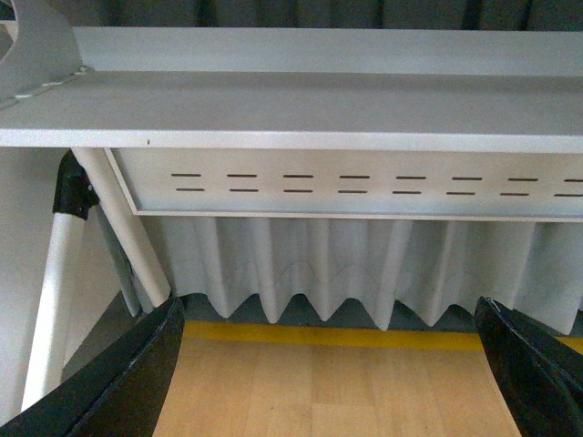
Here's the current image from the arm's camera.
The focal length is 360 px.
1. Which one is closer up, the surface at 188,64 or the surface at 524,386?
the surface at 524,386
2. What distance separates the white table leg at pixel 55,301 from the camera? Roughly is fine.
46 cm
